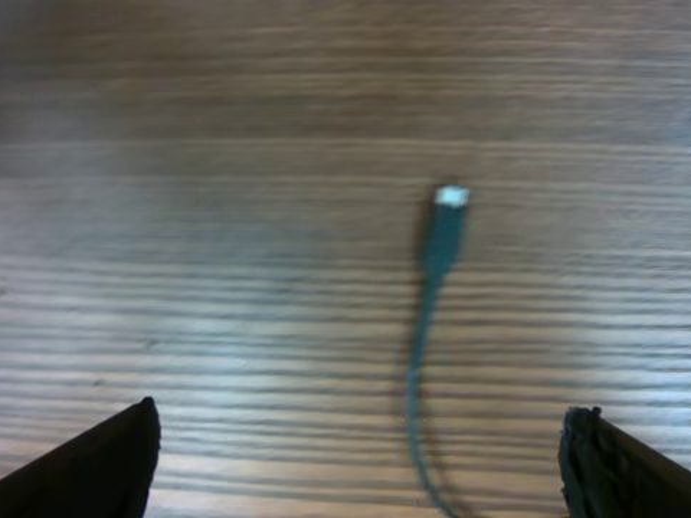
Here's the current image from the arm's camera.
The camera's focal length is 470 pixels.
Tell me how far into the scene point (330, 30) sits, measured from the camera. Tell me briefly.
Around 14.4 cm.
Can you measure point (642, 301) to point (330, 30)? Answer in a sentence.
It's about 14.3 cm.
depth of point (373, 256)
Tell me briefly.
16.9 cm or so.
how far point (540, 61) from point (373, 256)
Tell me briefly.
Straight line: 8.3 cm.
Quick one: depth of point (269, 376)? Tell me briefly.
19.3 cm or so.
